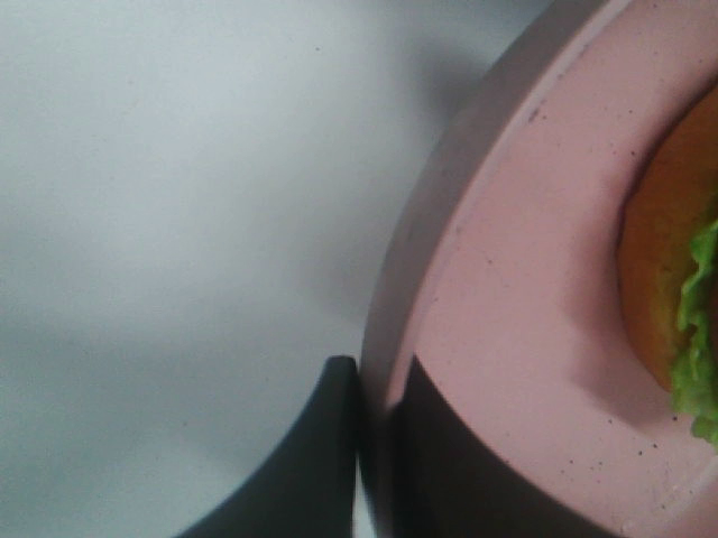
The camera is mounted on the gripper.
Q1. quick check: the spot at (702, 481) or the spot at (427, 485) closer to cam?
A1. the spot at (427, 485)

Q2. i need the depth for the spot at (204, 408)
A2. 201 millimetres

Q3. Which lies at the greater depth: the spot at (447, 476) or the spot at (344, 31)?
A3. the spot at (344, 31)

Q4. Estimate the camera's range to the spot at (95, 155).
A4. 153 millimetres

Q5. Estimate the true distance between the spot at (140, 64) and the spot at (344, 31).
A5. 66 millimetres

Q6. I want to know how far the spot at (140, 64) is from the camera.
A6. 151 millimetres

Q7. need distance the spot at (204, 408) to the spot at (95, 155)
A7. 96 millimetres

